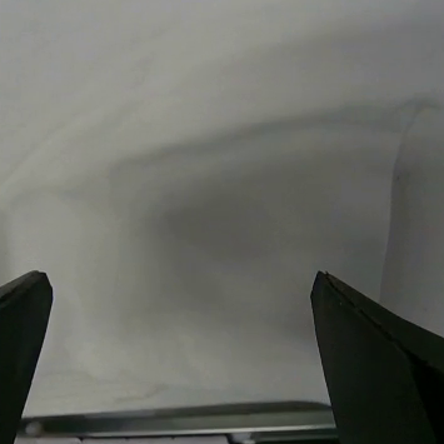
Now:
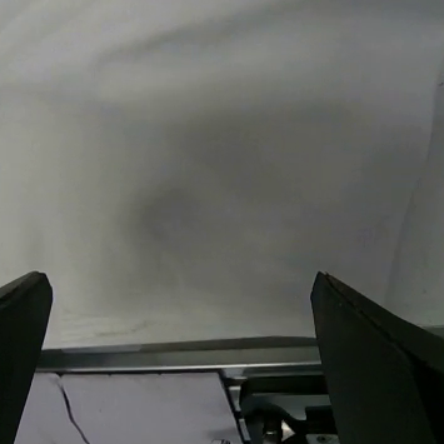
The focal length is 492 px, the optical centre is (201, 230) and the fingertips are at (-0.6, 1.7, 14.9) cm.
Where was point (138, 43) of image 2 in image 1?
[144, 156]
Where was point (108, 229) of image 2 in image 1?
[123, 300]
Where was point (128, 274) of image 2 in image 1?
[141, 340]
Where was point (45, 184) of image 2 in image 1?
[71, 263]
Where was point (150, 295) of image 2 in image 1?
[162, 360]
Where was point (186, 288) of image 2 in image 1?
[194, 351]
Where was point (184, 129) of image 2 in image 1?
[185, 218]
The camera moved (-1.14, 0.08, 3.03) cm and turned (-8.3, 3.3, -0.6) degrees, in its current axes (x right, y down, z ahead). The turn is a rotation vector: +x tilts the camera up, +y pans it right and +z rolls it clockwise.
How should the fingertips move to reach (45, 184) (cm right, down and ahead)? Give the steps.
Same point in image 1: (71, 263)
Lens distortion: small
Corrected for the turn = (71, 263) rotated by (8.3, -3.3, 0.6) degrees = (40, 190)
Shift in y = 190 - 184 = 6 px, too small to triangulate
Depth by eye ≈ 18.7 cm
Right of the camera = (x - centre x) * depth / focal length = (45 - 201) * 18.7 / 492 = -5.9 cm
Down from the camera = (y - centre y) * depth / focal length = (184 - 230) * 18.7 / 492 = -1.7 cm
Offset = (right, down, depth) - fingertips = (-5.9, -1.7, 18.7) - (-0.6, 1.7, 14.9) = (-5.3, -3.4, 3.8) cm
Between the fingers? no
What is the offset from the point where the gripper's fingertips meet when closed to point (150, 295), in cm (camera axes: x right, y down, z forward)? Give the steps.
Same point in image 1: (162, 360)
Lens distortion: small
Corrected for the turn = (162, 360) rotated by (8.3, -3.3, 0.6) degrees = (134, 286)
Shift in x = 134 - 150 = -16 px
Pixels from centre = 134 - 201 = -67 px
Depth = (focal length * move right - pixels from centre * move ahead) / shift = (492 * (-1.14) - (-67) * 3.03) / (-16) = (-560.88 - (-203.01)) / (-16) = -357.87 / (-16) = 22.4 cm
Right of the camera = (x - centre x) * depth / focal length = (150 - 201) * 22.4 / 492 = -2.3 cm
Down from the camera = (y - centre y) * depth / focal length = (295 - 230) * 22.4 / 492 = 3.0 cm
Offset = (right, down, depth) - fingertips = (-2.3, 3.0, 22.4) - (-0.6, 1.7, 14.9) = (-1.7, 1.3, 7.5) cm
Between the fingers? no
